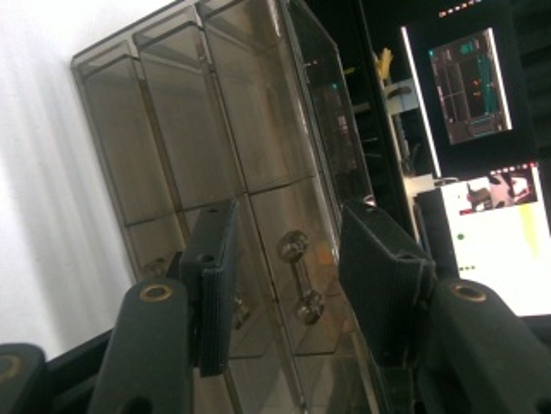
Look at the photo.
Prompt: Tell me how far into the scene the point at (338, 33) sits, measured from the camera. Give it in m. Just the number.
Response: 1.124

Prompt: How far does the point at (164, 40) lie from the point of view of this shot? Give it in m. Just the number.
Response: 0.149

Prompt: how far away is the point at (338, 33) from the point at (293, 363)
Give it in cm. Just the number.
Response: 114.2

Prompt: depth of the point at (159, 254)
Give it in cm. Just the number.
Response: 16.9

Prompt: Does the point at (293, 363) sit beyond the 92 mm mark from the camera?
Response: Yes

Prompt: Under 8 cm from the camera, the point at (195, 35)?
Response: No

